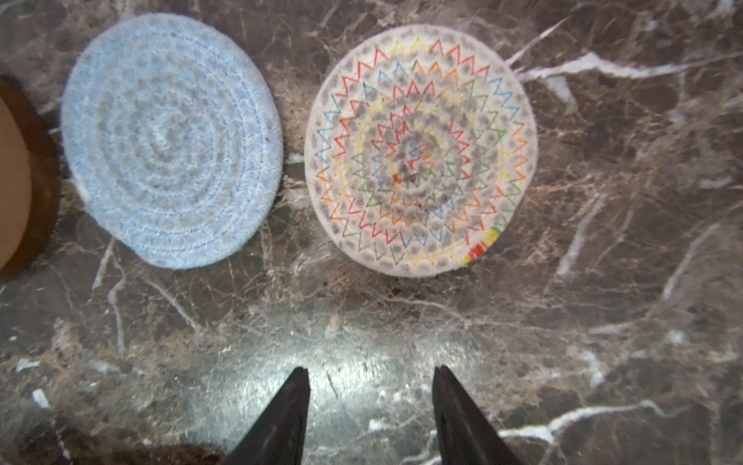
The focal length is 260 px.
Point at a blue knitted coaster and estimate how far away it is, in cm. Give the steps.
Pixel: (174, 144)
Endpoints: (74, 176), (273, 103)
Size in the image = sqrt((273 - 74)**2 + (176 - 103)**2) = 212 px
Physical size ~ 10.3 cm
Depth = focal length * physical size / size in the image = 260 * 10.3 / 212 = 12.6 cm
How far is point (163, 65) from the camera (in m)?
0.12
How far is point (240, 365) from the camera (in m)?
0.14
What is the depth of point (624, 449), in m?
0.14
